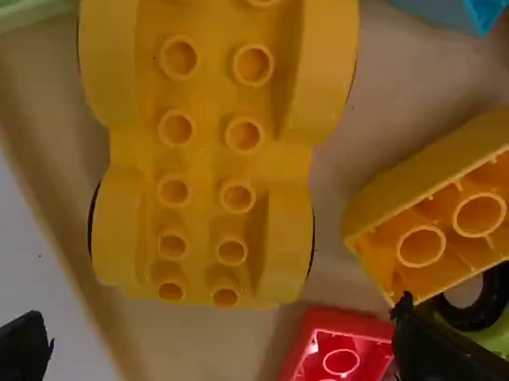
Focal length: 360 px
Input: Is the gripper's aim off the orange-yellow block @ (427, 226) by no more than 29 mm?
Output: No.
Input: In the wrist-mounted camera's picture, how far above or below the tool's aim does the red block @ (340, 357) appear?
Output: 37 mm down.
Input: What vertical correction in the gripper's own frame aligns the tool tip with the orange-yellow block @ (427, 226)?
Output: 24 mm up.
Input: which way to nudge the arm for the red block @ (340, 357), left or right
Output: Right.
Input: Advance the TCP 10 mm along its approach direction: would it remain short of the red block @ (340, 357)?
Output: Yes.
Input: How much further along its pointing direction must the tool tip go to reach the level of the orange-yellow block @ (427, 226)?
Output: Around 13 mm.
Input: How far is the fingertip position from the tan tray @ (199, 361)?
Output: Around 71 mm.
